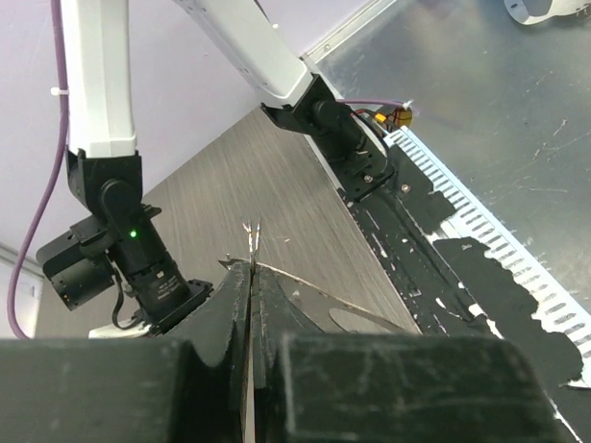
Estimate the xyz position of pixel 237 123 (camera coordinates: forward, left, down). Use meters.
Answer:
(0.844, 0.119, -0.200)

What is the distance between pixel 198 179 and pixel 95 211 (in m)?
0.448

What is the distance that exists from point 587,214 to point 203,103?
0.662m

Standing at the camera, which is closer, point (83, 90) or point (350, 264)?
point (83, 90)

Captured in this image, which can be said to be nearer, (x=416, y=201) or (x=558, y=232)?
(x=558, y=232)

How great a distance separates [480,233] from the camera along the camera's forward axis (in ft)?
1.515

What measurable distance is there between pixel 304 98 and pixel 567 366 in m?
0.374

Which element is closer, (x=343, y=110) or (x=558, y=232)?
(x=558, y=232)

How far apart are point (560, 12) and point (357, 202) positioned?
34.5cm

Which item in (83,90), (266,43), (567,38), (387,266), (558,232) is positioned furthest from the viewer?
(567,38)

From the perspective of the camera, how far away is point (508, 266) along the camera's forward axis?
0.428m

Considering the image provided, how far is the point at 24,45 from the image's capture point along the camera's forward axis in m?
0.662

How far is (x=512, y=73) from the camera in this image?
0.551 meters

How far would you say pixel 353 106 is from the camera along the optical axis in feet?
2.216

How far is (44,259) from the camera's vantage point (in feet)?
1.231

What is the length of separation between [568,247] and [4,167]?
3.064 feet

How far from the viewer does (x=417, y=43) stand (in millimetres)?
680

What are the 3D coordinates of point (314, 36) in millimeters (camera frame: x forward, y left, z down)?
(826, -36, -364)

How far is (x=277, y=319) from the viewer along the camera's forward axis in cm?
9.2

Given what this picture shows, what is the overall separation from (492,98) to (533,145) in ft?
0.315

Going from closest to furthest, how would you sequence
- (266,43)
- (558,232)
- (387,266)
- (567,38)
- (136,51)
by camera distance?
(558,232) < (266,43) < (387,266) < (567,38) < (136,51)

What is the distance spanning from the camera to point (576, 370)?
1.174 feet

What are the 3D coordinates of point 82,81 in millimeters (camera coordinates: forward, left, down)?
(341, 184, -121)
